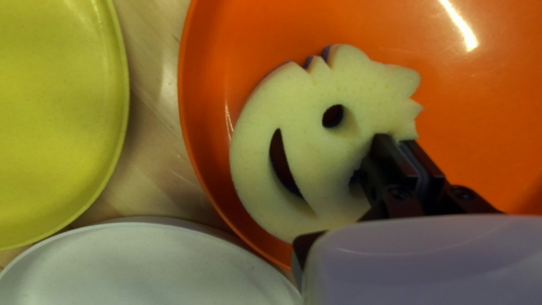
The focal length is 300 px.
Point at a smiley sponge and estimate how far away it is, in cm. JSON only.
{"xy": [319, 108], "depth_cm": 14.8}
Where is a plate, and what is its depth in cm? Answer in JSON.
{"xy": [63, 56], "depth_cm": 16.9}
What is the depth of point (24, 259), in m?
0.197
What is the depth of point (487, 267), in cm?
6.6
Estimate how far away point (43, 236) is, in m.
0.188
